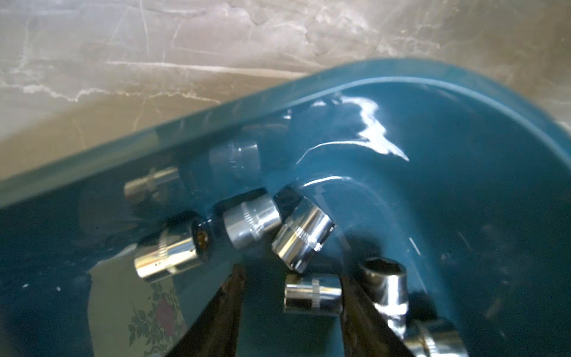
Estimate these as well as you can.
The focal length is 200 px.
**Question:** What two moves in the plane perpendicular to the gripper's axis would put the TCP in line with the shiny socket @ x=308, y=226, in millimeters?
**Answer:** Right: 9 mm and up: 30 mm.

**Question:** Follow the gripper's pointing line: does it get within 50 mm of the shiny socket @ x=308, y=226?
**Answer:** Yes.

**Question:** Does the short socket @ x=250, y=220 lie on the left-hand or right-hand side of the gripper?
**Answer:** Left.

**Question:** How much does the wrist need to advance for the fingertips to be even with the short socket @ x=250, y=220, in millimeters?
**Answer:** About 5 mm.

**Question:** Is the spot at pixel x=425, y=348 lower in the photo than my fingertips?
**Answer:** Yes.

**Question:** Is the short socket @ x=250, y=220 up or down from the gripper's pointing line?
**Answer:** Up.

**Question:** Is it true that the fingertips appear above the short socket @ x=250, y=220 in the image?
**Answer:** No.

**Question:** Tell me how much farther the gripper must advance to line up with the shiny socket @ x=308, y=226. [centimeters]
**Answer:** About 0.5 cm.

